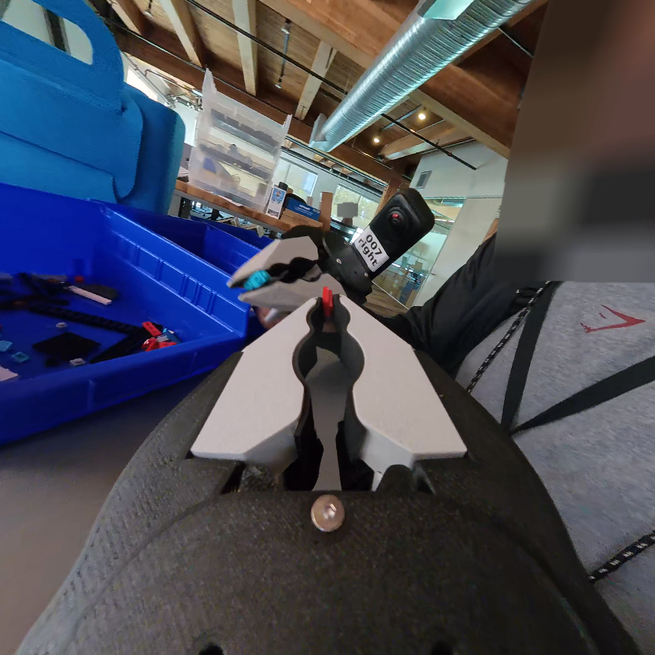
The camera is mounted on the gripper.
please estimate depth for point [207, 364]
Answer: Approximately 26.7 cm.
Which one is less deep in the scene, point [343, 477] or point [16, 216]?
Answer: Point [343, 477].
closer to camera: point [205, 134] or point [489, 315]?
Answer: Point [489, 315].
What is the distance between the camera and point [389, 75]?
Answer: Approximately 259.5 cm.
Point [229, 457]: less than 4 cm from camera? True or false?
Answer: False.
